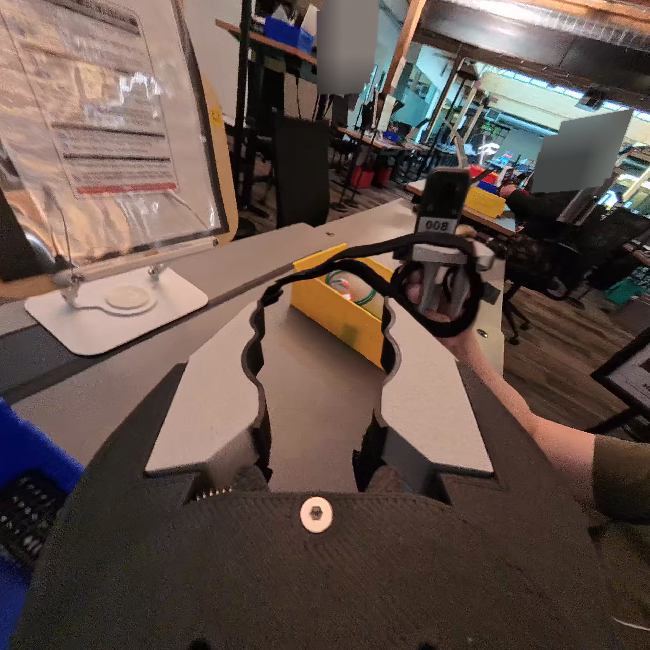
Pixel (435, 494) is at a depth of 6.1cm.
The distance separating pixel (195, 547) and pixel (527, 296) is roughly 393.5cm.
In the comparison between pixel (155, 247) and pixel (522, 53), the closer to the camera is pixel (155, 247).
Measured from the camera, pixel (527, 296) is 316.3cm away.
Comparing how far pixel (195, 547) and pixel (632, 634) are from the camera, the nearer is pixel (195, 547).
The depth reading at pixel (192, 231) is 41.7cm.
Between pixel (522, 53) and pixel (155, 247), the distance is 681.8cm.
